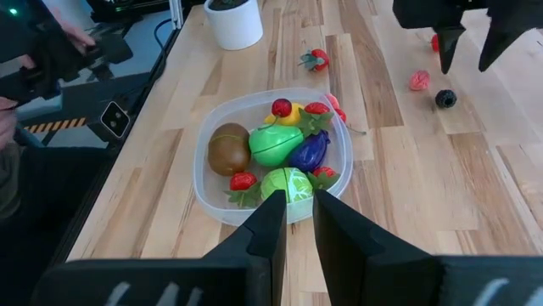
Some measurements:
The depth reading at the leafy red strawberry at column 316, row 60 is 0.42 m.
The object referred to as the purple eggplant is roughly 0.05 m long.
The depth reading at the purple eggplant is 0.28 m.
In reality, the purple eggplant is 0.03 m wide.
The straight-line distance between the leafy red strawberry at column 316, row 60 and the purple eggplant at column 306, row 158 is 0.21 m.
